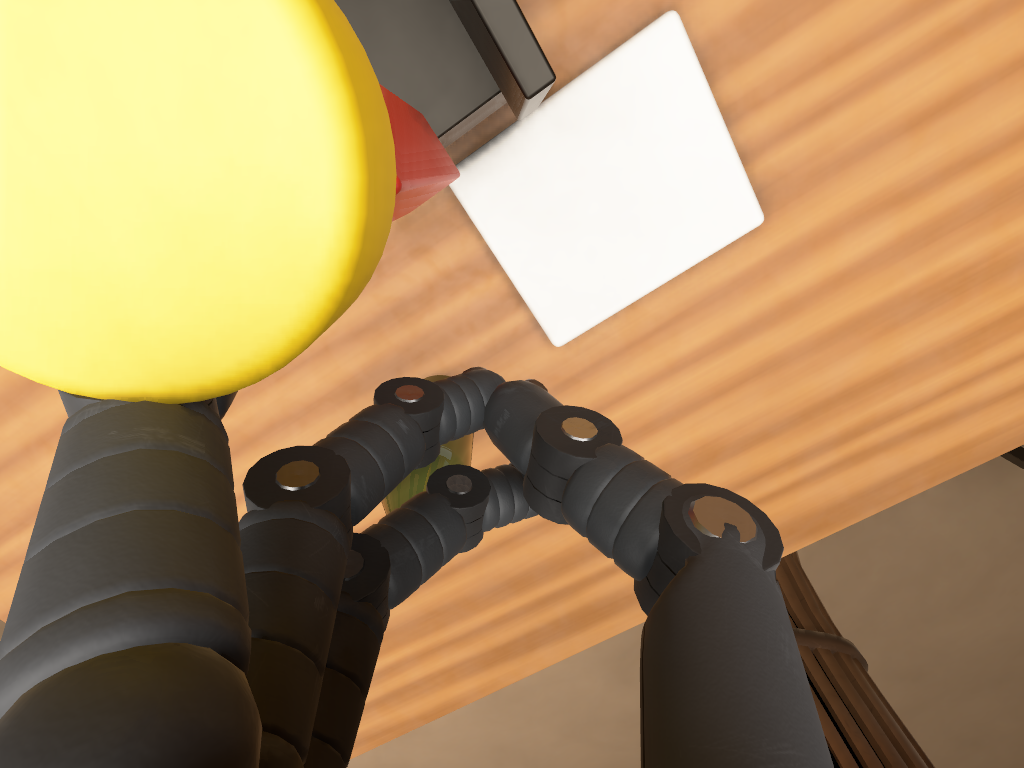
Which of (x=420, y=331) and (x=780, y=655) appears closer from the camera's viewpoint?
(x=780, y=655)

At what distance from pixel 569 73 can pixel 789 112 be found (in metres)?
0.18

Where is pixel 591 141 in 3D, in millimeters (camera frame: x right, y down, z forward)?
(63, -191, 397)

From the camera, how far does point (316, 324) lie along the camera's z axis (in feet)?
0.20

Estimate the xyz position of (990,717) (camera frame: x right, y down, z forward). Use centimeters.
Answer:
(179.9, 125.4, 189.6)

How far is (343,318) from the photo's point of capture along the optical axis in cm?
46.3

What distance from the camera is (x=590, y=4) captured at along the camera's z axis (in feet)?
1.23

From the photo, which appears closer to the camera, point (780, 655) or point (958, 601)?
point (780, 655)

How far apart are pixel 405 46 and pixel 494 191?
126 millimetres

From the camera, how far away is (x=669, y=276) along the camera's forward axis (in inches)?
17.38

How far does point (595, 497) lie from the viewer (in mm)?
100

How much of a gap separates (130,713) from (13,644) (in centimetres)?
1.4

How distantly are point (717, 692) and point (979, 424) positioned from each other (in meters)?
0.65

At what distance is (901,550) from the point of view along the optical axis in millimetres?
1563

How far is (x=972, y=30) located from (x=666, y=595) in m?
0.54

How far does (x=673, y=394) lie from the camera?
502 millimetres

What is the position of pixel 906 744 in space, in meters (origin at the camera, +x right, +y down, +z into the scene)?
(0.504, 0.461, 0.645)

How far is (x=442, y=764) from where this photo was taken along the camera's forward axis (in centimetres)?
192.6

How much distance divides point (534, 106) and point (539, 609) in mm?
540

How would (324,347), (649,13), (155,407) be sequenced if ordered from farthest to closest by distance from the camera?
(324,347) → (649,13) → (155,407)

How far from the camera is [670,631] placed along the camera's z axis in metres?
0.07

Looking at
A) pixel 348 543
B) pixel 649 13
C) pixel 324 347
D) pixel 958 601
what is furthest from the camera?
pixel 958 601

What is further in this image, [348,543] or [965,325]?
[965,325]
